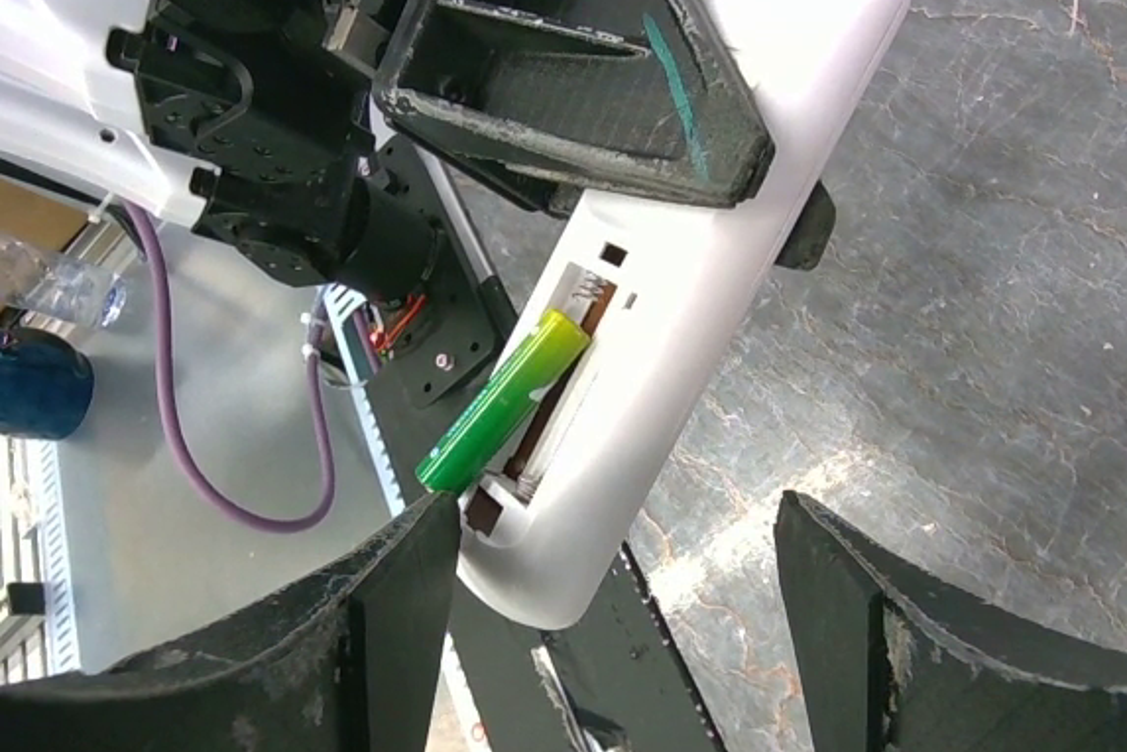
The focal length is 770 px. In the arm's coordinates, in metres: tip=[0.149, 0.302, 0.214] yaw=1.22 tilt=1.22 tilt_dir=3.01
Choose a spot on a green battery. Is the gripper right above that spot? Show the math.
Green battery: pixel (553, 347)
Going straight down, the gripper lands at: (614, 506)
Gap right in the image ~ -0.004 m
Gap up in the image ~ 0.028 m
Image right, in the arm's axes = (cos(yaw), sin(yaw)) = (cos(1.22), sin(1.22)) = (0.344, 0.939)
Image up, in the arm's axes = (-sin(yaw), cos(yaw)) = (-0.939, 0.344)
Move = gap right * image right + gap up * image up = -0.004 * (0.344, 0.939) + 0.028 * (-0.939, 0.344) = (-0.028, 0.006) m
Goal = tip + move = (0.149, 0.302) + (-0.028, 0.006) = (0.121, 0.308) m
Distance to move = sqrt((-0.028)**2 + 0.006**2) = 0.029 m
Lined up (within 0.02 m)? 0.029 >= 0.02, so no
